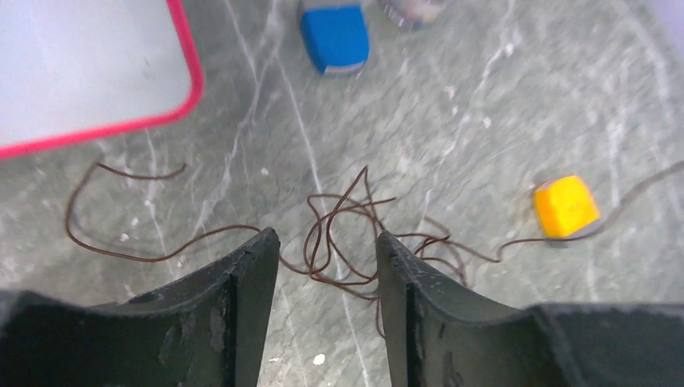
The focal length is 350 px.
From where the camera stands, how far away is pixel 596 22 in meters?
0.34

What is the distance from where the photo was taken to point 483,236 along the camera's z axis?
0.28 meters

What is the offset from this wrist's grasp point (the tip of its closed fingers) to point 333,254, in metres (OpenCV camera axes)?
(0.001, 0.023, 0.093)

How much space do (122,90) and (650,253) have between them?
44.4 cm

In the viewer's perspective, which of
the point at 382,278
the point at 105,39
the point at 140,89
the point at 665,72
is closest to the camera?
the point at 382,278

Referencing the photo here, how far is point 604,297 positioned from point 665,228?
105 mm

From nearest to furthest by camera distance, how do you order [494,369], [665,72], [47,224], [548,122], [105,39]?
[494,369] → [105,39] → [47,224] → [548,122] → [665,72]

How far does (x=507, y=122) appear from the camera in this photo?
29.8cm

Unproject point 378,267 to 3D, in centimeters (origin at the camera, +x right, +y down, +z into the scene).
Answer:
(1.5, 2.8, 13.7)

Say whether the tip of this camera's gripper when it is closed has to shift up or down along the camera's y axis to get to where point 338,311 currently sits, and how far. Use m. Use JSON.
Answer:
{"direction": "down", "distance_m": 0.062}

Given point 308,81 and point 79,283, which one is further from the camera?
point 308,81

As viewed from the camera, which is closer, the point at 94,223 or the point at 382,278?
the point at 382,278

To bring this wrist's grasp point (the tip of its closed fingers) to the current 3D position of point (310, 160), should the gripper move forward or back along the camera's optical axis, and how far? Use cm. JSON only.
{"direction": "forward", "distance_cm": 9.7}

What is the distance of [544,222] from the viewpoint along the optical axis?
11.36 inches

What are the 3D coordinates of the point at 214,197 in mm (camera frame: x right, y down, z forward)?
(-82, 1, 225)

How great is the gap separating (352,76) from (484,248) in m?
0.17

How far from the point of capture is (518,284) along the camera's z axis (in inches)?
11.09

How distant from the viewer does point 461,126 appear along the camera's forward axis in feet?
0.93

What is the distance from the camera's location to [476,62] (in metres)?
0.30

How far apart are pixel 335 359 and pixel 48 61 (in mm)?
226

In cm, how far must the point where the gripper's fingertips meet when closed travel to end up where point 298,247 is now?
9.2

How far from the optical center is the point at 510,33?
12.23 inches

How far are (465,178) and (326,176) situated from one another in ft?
0.38

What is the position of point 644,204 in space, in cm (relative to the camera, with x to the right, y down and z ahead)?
(29.2, 0.8, 33.1)

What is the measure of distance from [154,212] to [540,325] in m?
0.23

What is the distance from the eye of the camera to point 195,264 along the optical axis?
21.8 cm

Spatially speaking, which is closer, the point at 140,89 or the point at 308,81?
the point at 140,89
